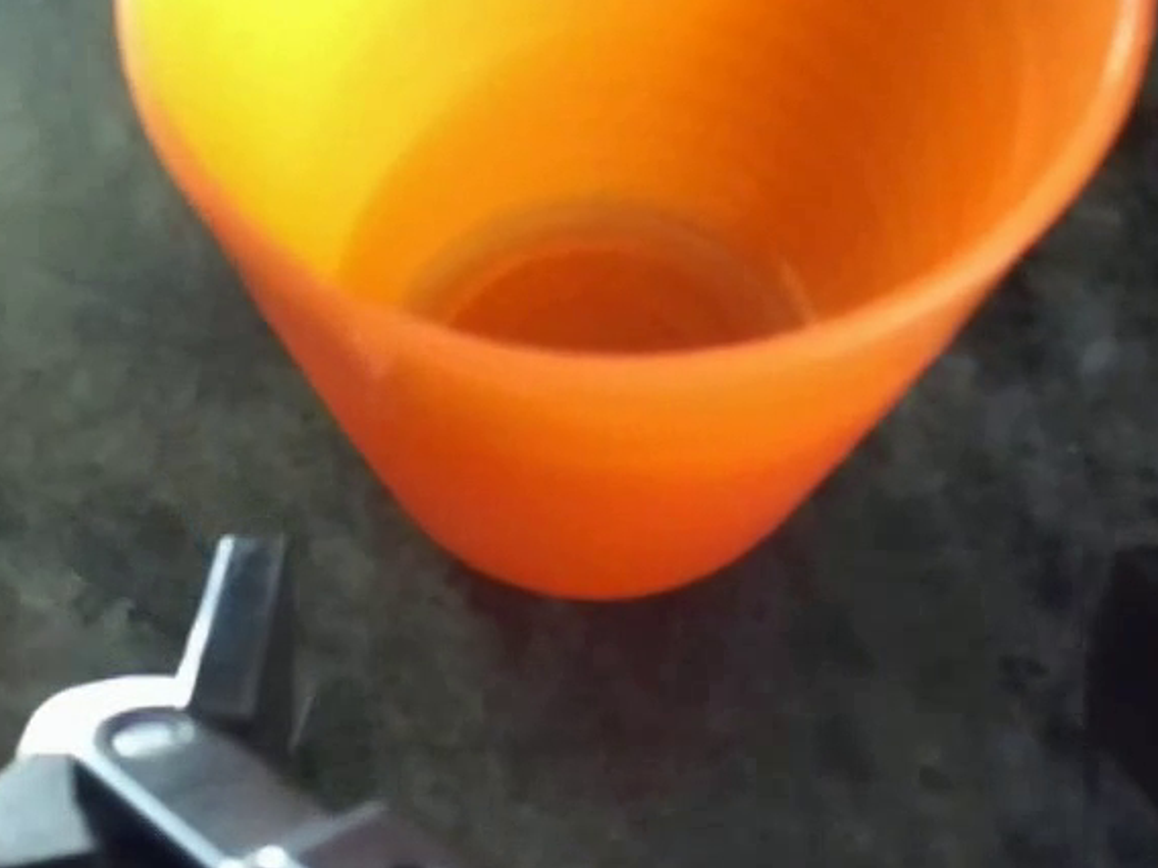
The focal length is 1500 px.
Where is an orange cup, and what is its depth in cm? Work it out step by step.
Location: (612, 467)
Endpoints: (155, 151), (1108, 151)
Size in the image = 1108 - 155 = 953 px
Actual size ≈ 6.6 cm
Depth = focal length · actual size / size in the image = 1500 · 6.6 / 953 = 10.4 cm
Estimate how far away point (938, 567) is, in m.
0.178
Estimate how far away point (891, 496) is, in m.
0.182
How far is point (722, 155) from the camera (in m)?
0.182
